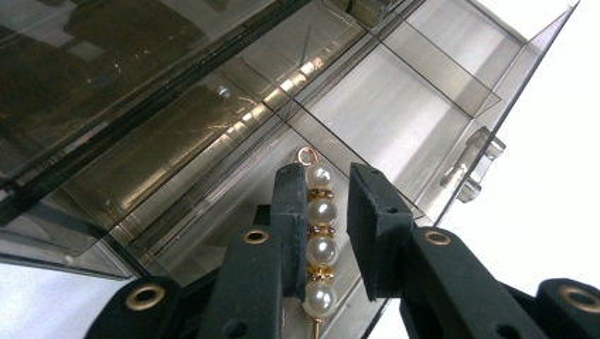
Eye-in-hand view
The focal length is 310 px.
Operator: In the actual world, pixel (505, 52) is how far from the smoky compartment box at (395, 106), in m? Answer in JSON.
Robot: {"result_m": 0.086}
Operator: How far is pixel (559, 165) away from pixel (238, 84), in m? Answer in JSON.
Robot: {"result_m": 0.161}
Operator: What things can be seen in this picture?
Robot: A string of pearl-like beads with gold-coloured spacers, a clear smoky box with compartments, and black gripper jaws are in view.
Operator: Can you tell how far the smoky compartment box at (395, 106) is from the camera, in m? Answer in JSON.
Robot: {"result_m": 0.147}
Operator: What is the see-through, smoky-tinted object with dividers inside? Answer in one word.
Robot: Box
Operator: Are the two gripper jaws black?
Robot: Yes, both gripper jaws are black.
